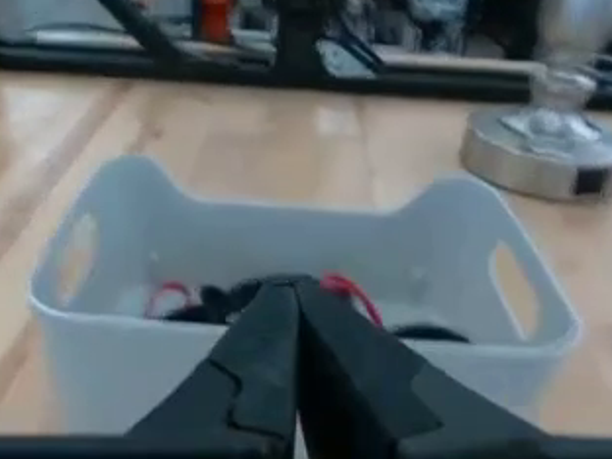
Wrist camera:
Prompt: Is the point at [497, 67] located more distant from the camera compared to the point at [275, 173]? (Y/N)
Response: Y.

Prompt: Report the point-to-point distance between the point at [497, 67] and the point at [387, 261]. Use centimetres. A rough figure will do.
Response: About 44 centimeters.

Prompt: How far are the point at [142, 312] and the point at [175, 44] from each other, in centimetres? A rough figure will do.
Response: About 40 centimeters.

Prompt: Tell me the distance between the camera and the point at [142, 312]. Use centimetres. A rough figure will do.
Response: About 32 centimeters.

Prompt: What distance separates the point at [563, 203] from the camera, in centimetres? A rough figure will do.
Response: About 47 centimeters.

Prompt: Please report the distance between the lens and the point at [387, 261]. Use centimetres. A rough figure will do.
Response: About 33 centimeters.

